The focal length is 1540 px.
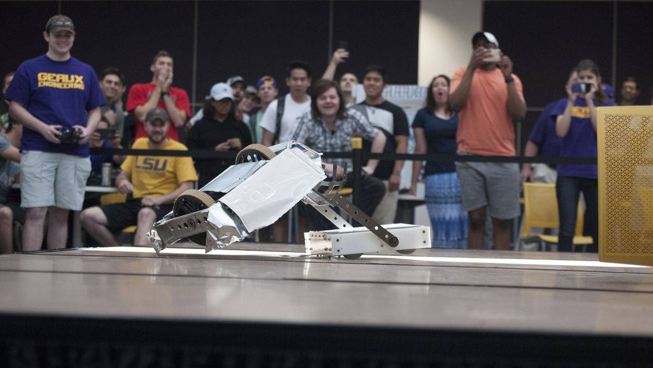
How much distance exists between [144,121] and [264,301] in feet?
24.2

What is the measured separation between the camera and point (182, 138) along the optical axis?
15156 millimetres

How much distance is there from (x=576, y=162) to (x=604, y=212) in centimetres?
417

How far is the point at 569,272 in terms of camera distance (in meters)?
3.19

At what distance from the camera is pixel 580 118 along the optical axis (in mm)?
7719

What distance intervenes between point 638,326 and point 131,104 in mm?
8816

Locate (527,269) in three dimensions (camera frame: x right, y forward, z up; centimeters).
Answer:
(42, 327, -18)

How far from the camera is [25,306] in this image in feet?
5.91

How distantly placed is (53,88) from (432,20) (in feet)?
25.6

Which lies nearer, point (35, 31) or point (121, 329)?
point (121, 329)

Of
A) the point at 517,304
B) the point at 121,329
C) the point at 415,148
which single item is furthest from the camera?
the point at 415,148

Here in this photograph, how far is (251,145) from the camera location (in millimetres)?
3672

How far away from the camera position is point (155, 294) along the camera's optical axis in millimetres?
2080

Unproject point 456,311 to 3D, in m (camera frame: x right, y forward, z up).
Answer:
(0.16, 1.87, -0.15)

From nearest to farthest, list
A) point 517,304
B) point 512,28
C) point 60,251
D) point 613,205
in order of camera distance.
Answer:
point 517,304, point 613,205, point 60,251, point 512,28

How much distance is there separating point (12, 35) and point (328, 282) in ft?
45.1

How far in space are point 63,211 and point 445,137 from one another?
226cm

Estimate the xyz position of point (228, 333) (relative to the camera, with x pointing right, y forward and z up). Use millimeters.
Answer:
(-103, 1619, -157)

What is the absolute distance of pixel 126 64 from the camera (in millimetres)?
15469

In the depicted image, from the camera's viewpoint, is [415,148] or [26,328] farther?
[415,148]

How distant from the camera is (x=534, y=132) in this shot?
887 centimetres

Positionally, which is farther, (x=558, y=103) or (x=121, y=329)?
(x=558, y=103)

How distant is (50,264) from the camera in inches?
117
